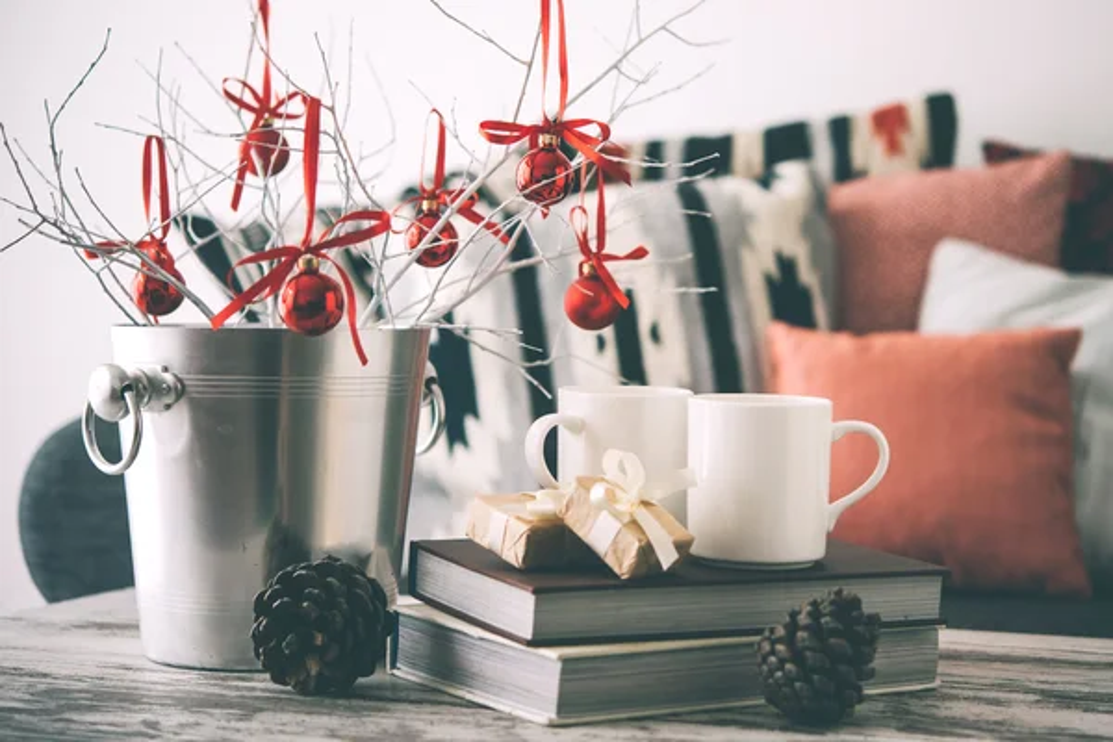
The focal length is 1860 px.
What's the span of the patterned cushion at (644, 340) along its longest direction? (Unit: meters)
0.53
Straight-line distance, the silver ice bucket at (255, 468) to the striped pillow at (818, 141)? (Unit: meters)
1.19
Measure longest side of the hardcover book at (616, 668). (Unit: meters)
0.36
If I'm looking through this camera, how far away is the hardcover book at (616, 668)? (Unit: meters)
1.21
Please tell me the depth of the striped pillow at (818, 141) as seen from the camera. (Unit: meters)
2.28
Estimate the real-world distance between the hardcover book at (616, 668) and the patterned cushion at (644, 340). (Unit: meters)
0.85
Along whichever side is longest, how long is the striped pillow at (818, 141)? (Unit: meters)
0.40
